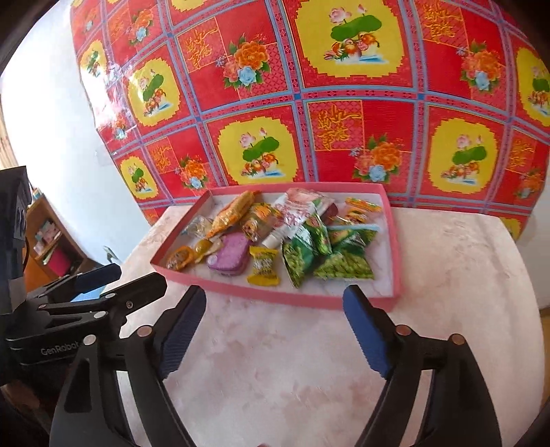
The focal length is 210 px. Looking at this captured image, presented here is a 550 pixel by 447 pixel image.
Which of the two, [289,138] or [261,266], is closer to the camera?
[261,266]

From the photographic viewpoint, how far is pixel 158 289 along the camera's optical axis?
12.8cm

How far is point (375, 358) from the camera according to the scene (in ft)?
0.216

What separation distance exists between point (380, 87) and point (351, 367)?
0.910ft

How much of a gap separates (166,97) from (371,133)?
0.970 ft

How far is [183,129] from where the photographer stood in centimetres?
28.0

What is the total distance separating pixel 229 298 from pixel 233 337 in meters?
0.046

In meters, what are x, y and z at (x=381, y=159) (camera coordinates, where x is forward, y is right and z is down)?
(0.235, 0.136, -0.091)

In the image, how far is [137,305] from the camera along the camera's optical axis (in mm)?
107

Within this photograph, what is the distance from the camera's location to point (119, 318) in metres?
0.084

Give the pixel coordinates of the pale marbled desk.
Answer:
(464,275)

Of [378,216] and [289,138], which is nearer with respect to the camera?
[378,216]

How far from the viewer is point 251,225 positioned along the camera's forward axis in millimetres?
253

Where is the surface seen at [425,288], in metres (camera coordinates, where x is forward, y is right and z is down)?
(0.168, 0.150, 0.058)

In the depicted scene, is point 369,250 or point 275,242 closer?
point 369,250

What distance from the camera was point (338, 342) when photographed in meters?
0.157

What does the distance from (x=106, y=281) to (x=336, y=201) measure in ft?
0.975

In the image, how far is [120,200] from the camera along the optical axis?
0.483 metres
